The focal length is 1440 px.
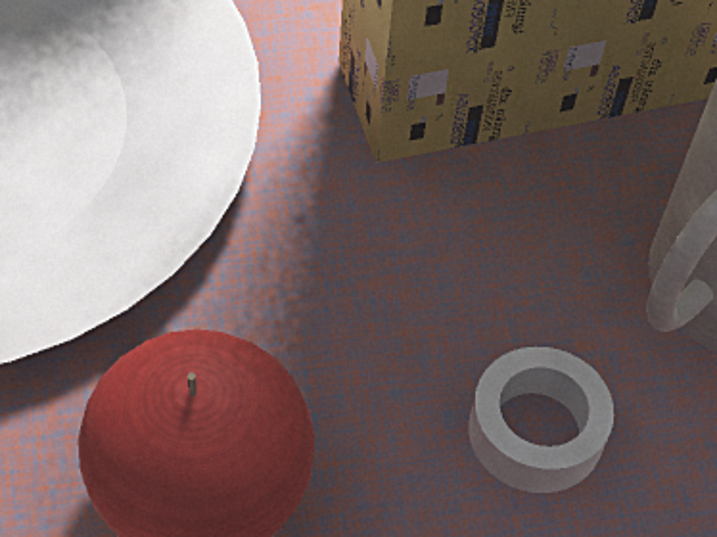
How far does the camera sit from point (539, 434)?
0.521 metres

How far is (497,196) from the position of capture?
22.92 inches

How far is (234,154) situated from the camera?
56.3 centimetres

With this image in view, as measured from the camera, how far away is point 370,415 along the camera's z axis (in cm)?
52.2

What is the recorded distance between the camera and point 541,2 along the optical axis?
0.536 m

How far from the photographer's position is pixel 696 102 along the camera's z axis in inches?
24.29

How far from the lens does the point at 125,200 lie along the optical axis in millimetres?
561

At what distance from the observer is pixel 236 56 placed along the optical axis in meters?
0.592
